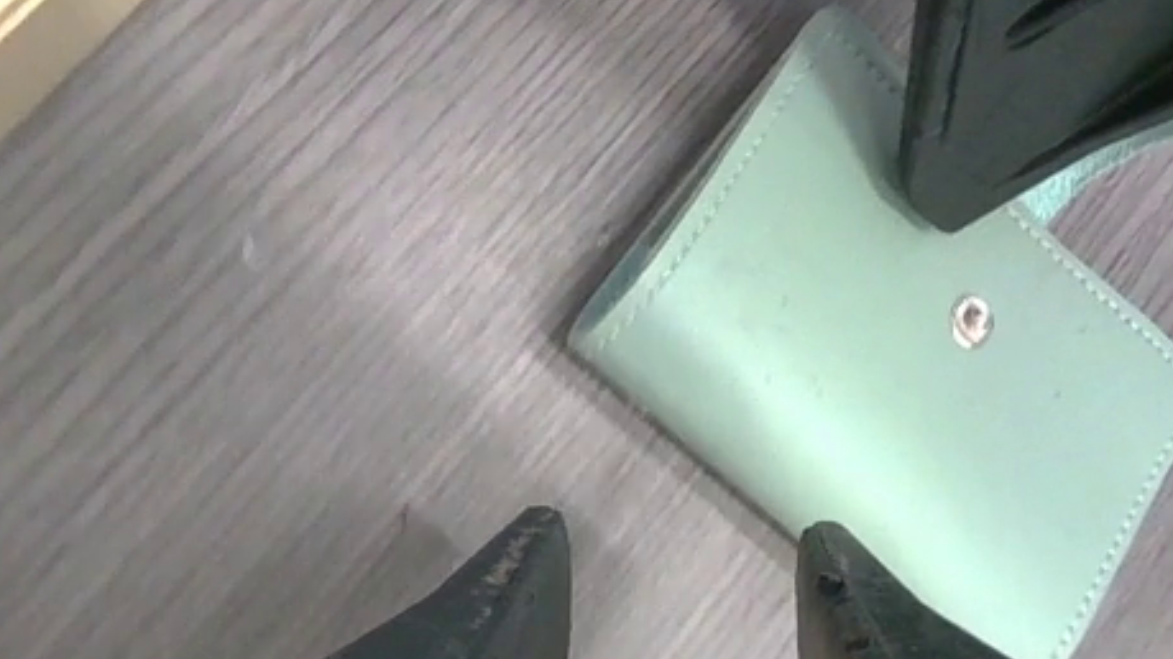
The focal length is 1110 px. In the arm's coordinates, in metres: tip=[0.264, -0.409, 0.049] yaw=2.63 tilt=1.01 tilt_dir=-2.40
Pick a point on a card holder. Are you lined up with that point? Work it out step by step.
Card holder: at (893, 376)
Where the gripper would land, going straight down: (596, 530)
Offset right in the picture ≈ 0.047 m
Offset up in the picture ≈ 0.025 m
Picture right, in the arm's axes = (cos(yaw), sin(yaw)) = (cos(2.63), sin(2.63)) = (-0.872, 0.490)
Picture up, in the arm's axes = (-sin(yaw), cos(yaw)) = (-0.490, -0.872)
Move = offset right × picture right + offset up × picture up = 0.047 × (-0.872, 0.490) + 0.025 × (-0.490, -0.872) = (-0.053, 0.001) m
Target = tip + move = (0.264, -0.409) + (-0.053, 0.001) = (0.211, -0.408) m
Distance to move = √((-0.053)² + 0.001²) = 0.053 m
Lined up (within 0.02 m)? 0.053 ≥ 0.02, so no
